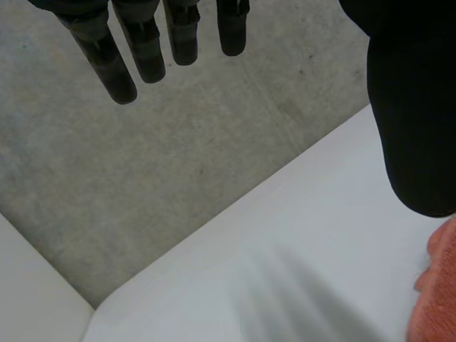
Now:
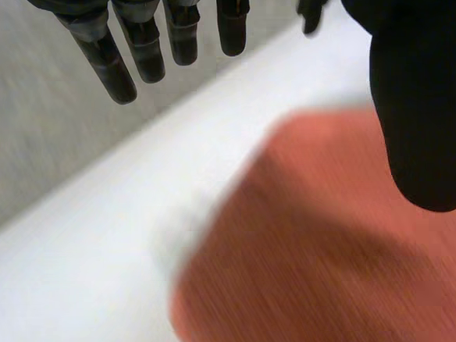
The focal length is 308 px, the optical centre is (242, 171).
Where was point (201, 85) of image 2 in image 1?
[350, 115]
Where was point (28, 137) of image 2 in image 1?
[202, 166]
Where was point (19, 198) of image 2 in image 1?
[192, 218]
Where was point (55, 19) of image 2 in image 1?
[228, 67]
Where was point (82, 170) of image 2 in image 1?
[240, 196]
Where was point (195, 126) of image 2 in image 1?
[355, 156]
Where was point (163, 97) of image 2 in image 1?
[313, 128]
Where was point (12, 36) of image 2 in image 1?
[197, 85]
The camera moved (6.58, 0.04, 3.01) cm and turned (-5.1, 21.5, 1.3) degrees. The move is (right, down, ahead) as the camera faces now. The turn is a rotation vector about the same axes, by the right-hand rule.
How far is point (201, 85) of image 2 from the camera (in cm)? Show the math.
Same point in image 1: (350, 115)
Lens distortion: small
Corrected for the turn = (350, 115) rotated by (5.1, -21.5, -1.3) degrees = (230, 89)
Disparity in x = 230 - 201 = 29 px
Pixels from centre = 230 - 242 = -12 px
Depth = (focal length * move right - pixels from centre * move ahead) / disparity = (308 * 6.58 - (-12) * 3.01) / 29 = (2026.64 - (-36.12)) / 29 = 2062.76 / 29 = 71.1 cm
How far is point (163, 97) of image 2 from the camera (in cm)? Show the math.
Same point in image 1: (313, 128)
Lens distortion: small
Corrected for the turn = (313, 128) rotated by (5.1, -21.5, -1.3) degrees = (195, 100)
Disparity in x = 195 - 163 = 32 px
Pixels from centre = 195 - 242 = -47 px
Depth = (focal length * move right - pixels from centre * move ahead) / disparity = (308 * 6.58 - (-47) * 3.01) / 32 = (2026.64 - (-141.47)) / 32 = 2168.11 / 32 = 67.8 cm
